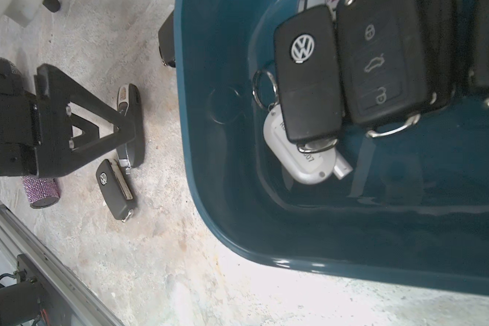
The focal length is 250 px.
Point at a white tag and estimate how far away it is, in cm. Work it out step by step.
Position in the image: (290, 155)
Edges: (264, 124), (329, 175)
Apparent size = sqrt((329 - 264)^2 + (175 - 124)^2) = 83 px
Actual size: about 5.4 cm
Distance = focal length * actual size / apparent size = 250 * 5.4 / 83 = 16.3 cm
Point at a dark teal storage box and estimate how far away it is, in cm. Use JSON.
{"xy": [192, 155], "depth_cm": 14.2}
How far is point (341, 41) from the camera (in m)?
0.126
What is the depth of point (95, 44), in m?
0.307
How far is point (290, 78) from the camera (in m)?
0.140
